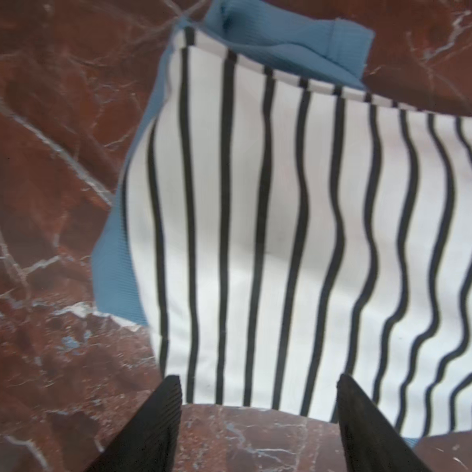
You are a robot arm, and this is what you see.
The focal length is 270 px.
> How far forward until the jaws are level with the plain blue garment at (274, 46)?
Only counting the approach direction, the plain blue garment at (274, 46) is forward of the fingertip plane by 10.6 centimetres.
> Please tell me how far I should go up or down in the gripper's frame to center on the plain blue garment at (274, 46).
In the gripper's frame, the vertical correction needed to align with the plain blue garment at (274, 46) is 10.9 centimetres up.
